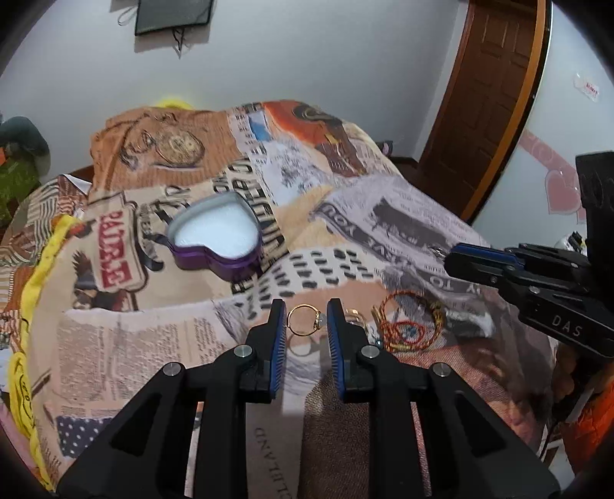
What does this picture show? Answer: It shows a black gripper holding a thin gold hoop above a newspaper-print bedspread, with a heart-shaped container and some bracelets lying on it.
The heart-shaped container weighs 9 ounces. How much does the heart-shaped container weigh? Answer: The heart-shaped container weighs 9 ounces.
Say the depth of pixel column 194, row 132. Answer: Roughly 51.8 cm
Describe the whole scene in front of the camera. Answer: A bed or similar soft surface is covered with a newspaper-print cloth, and a heart-shaped container with a purple side and several bangles or bracelets lie on it. A black gripper reaches in from the bottom, holding a thin gold ring-shaped piece, and another black gripper device is held by a hand on the right. Behind them are a pale wall and a brown wooden door.
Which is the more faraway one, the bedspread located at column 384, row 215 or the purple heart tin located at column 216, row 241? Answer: The bedspread
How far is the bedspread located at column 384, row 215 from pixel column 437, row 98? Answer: Roughly 207.9 cm
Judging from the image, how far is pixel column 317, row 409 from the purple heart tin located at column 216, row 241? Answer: Roughly 17.3 cm
